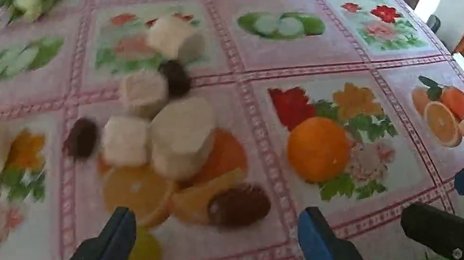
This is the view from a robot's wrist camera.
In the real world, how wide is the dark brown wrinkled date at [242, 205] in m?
0.020 meters.
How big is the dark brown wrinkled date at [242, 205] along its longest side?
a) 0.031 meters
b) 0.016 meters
a
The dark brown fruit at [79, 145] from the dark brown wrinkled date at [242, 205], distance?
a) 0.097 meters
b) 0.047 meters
a
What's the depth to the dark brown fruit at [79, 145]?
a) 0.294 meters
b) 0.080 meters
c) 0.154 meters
c
